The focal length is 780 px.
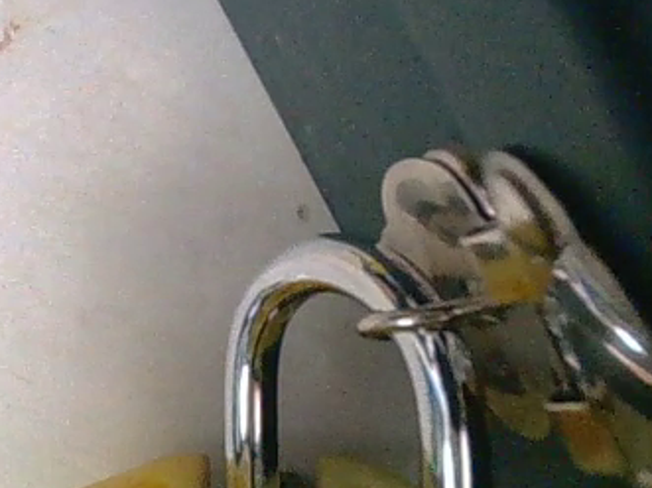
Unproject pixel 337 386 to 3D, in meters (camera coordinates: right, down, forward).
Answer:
(0.001, 0.018, 0.101)

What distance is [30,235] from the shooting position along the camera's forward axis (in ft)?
0.308

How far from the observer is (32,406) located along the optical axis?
0.094m

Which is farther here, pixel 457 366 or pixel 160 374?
pixel 160 374

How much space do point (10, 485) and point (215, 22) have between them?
0.210ft

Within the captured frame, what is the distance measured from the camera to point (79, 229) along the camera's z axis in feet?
0.312

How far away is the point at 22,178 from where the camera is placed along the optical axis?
0.094m

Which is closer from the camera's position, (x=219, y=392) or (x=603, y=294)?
(x=603, y=294)

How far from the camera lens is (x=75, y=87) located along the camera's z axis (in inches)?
3.73

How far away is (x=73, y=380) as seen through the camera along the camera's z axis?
3.74 inches

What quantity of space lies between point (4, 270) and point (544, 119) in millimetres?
68

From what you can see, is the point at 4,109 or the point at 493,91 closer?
the point at 493,91

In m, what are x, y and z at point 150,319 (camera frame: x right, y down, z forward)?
(-0.022, 0.010, 0.097)

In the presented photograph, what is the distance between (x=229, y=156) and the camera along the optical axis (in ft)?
0.323

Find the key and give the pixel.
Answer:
[548,339]

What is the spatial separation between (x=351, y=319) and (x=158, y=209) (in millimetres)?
28

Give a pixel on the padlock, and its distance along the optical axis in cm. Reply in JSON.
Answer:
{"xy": [249, 359], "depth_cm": 7.7}

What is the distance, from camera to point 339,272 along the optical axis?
6.3 cm
